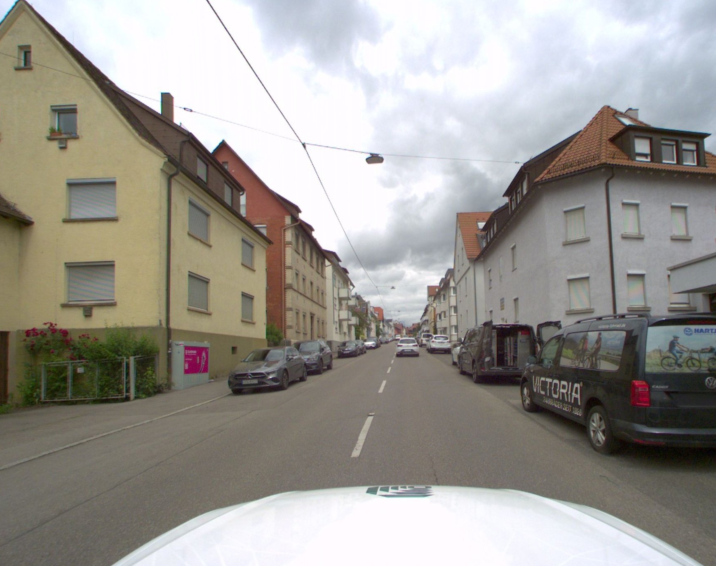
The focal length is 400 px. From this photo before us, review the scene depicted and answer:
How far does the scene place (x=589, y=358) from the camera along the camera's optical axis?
17.5ft

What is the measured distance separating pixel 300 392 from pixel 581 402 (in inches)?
337

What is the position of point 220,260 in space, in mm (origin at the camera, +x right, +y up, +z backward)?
(-6155, 906, -19166)

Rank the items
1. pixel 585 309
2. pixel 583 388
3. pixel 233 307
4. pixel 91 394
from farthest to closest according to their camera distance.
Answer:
1. pixel 233 307
2. pixel 585 309
3. pixel 91 394
4. pixel 583 388

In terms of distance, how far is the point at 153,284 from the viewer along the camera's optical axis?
14.4 metres

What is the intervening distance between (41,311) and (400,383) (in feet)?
41.1

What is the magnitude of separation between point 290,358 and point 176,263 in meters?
5.61

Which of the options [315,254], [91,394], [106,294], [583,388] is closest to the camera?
[583,388]

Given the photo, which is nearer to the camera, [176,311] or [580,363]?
[580,363]

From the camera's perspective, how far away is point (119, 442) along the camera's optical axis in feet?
23.1

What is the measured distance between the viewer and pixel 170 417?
9.57 metres

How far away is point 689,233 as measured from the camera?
16314 millimetres

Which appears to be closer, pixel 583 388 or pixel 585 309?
pixel 583 388

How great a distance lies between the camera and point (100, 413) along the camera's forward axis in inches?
407

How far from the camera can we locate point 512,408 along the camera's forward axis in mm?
8002

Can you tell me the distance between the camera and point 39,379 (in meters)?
13.9

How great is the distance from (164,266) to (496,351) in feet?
38.6

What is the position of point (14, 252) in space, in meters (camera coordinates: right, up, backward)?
(-11.58, 0.91, -15.00)

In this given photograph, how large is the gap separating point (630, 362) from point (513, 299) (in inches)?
753

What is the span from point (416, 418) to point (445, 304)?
2218 inches

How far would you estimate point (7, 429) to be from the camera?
28.9 ft

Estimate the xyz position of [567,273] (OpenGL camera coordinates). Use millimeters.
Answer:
(9106, 412, -16659)

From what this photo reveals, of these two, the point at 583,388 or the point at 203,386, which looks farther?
the point at 203,386
